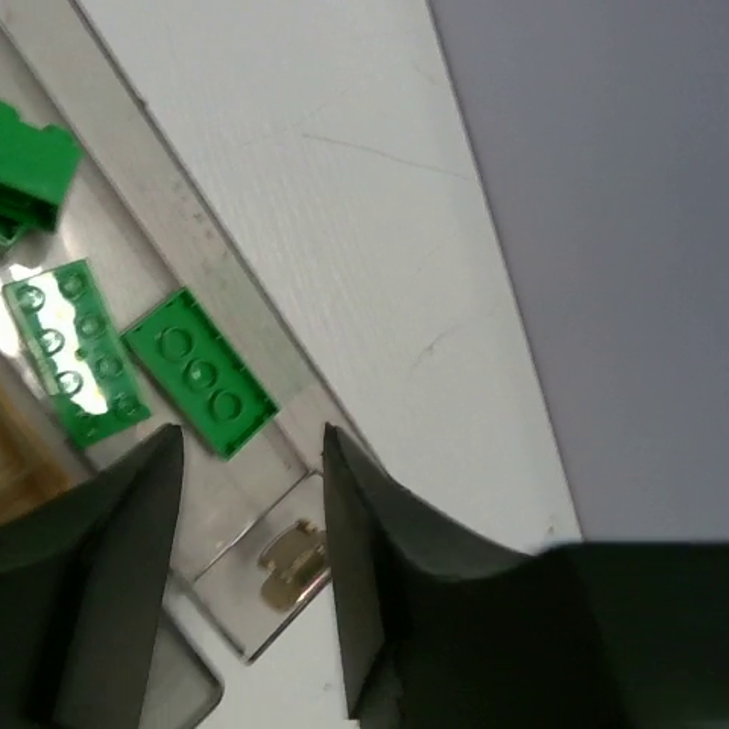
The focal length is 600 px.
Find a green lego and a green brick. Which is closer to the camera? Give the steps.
Green lego: pixel (176, 340), depth ≈ 23.1 cm
Green brick: pixel (14, 167), depth ≈ 16.3 cm
Compare the depths: 16.3 < 23.1
Closer: green brick
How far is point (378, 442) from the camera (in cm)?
28.4
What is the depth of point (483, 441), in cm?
31.4
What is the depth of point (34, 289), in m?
0.206
